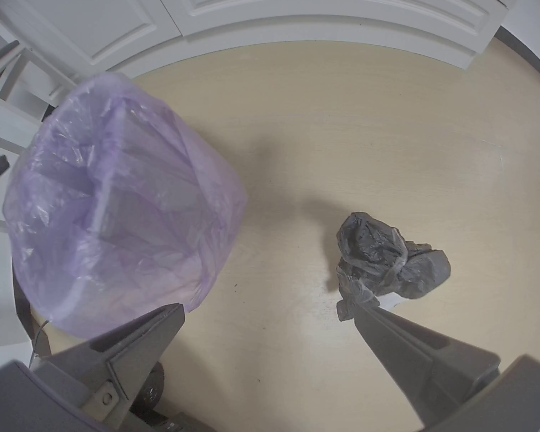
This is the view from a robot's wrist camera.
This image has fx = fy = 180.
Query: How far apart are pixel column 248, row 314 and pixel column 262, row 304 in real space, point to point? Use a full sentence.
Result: The actual distance between pixel column 248, row 314 and pixel column 262, row 304 is close to 3 cm.
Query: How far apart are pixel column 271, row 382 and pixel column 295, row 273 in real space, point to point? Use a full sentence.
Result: The actual distance between pixel column 271, row 382 and pixel column 295, row 273 is close to 21 cm.
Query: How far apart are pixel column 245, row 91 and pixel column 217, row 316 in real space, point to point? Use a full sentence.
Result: The actual distance between pixel column 245, row 91 and pixel column 217, row 316 is close to 46 cm.
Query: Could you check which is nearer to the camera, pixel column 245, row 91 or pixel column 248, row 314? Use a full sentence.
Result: Of pixel column 245, row 91 and pixel column 248, row 314, the shallower in depth is pixel column 248, row 314.
